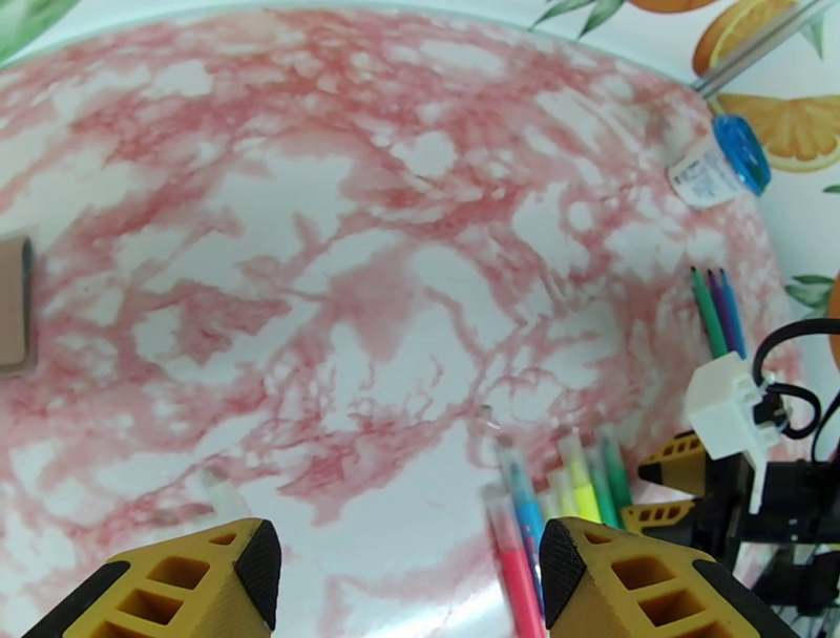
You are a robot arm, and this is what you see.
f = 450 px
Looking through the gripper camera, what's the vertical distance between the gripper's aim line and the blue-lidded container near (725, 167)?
Move 2.8 inches up.
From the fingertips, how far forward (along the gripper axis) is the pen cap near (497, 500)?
Still 4.6 inches.
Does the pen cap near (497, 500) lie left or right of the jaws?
It's right for the pen cap near (497, 500).
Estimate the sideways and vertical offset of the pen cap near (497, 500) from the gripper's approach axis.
To center the pen cap near (497, 500) on the tool axis, the gripper moves 2.0 inches to the right and 4.9 inches down.
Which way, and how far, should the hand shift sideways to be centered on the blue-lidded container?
Probably 12.4 inches to the right.
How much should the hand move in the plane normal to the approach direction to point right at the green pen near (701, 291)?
Move 11.4 inches to the right and 2.2 inches down.
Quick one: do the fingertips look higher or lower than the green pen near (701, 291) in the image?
In the image, the fingertips appear lower than the green pen near (701, 291).
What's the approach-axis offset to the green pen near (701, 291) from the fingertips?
That'd be 11.2 inches.
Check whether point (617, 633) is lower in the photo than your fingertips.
Yes.
